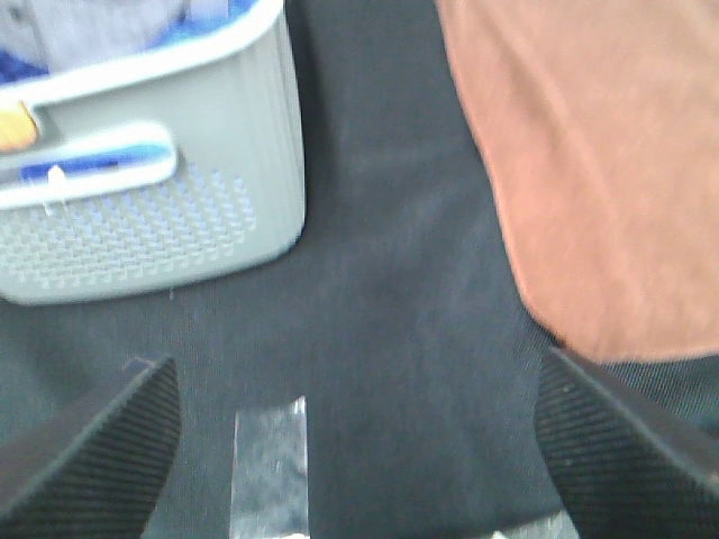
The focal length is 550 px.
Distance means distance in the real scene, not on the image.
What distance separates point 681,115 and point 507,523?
357mm

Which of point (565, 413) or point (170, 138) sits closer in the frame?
point (565, 413)

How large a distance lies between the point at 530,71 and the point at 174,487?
43.5 cm

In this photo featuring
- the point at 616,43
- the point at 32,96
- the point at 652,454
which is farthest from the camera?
the point at 616,43

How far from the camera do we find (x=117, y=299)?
0.405 meters

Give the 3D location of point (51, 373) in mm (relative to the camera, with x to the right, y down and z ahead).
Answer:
(-206, 86, 376)

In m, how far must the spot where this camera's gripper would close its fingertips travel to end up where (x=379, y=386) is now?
0.246

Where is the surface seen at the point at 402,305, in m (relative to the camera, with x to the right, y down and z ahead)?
(0.032, 0.043, 0.389)

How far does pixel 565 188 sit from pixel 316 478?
280mm

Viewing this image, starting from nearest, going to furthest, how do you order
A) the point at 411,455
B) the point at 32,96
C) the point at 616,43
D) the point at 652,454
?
1. the point at 652,454
2. the point at 32,96
3. the point at 411,455
4. the point at 616,43

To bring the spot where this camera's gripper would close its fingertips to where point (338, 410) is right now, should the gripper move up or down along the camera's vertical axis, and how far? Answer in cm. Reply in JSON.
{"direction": "down", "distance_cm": 7.3}

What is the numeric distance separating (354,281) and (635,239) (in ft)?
0.675

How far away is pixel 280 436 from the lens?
34.6 centimetres

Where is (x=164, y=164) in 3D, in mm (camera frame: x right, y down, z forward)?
(-101, -42, 291)

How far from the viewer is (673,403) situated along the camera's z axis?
33.9cm

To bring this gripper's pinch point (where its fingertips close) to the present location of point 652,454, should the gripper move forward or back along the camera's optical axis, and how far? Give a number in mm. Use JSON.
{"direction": "back", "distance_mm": 41}

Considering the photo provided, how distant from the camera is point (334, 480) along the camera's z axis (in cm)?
33.0

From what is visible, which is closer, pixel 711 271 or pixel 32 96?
pixel 32 96

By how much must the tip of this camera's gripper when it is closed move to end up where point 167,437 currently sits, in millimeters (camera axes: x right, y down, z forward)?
(-38, 7, -8)

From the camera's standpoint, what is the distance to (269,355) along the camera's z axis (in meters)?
0.375

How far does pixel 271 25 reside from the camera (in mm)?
258

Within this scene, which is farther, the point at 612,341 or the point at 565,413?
the point at 612,341

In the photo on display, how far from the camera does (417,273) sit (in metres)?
0.402

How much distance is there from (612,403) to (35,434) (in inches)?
3.57

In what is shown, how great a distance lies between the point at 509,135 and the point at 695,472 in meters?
0.420

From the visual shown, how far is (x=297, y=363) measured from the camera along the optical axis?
371 mm

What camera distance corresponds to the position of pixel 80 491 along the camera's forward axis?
0.263ft
